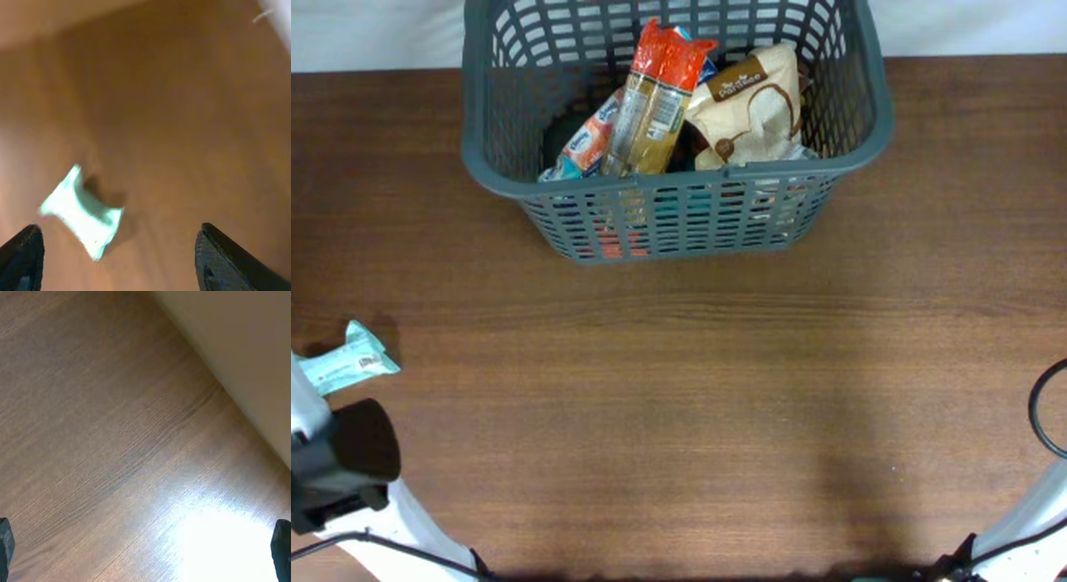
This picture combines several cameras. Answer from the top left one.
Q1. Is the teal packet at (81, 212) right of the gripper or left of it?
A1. Going by the photo, left.

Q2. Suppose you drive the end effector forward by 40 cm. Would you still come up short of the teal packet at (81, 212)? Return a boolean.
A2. False

